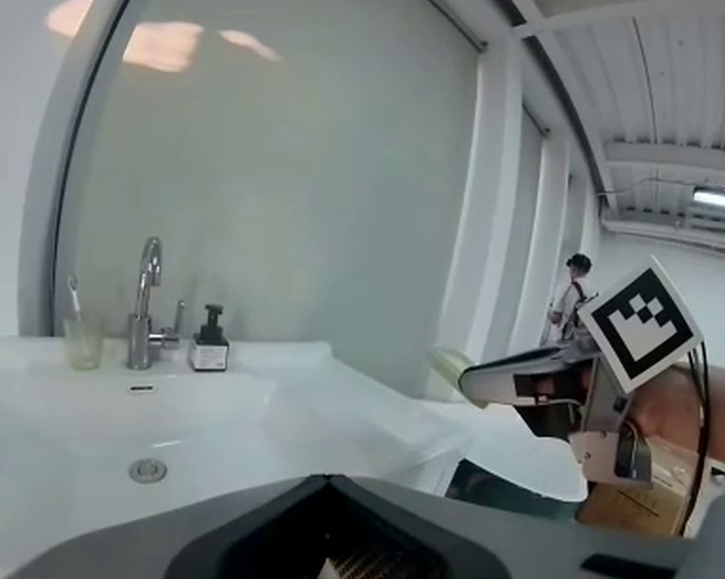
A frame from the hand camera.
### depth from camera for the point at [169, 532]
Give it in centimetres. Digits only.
4.9

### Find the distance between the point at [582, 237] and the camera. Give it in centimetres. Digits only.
256.9

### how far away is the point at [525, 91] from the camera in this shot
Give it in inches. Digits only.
68.3

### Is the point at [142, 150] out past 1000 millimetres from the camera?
no

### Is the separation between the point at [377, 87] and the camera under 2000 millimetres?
yes

